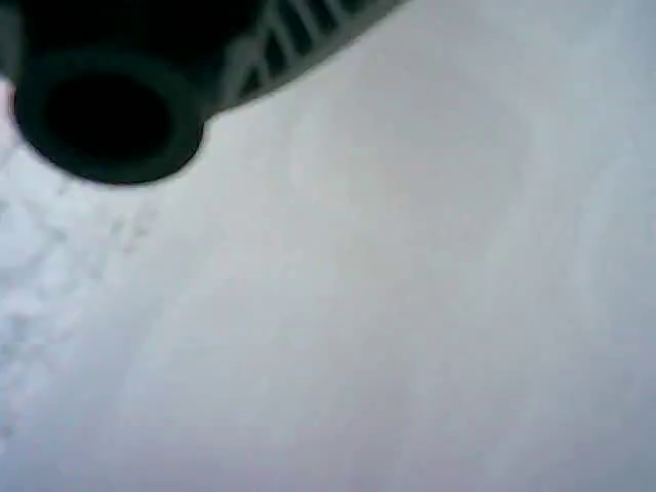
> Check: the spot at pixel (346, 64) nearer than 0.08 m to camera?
Nope
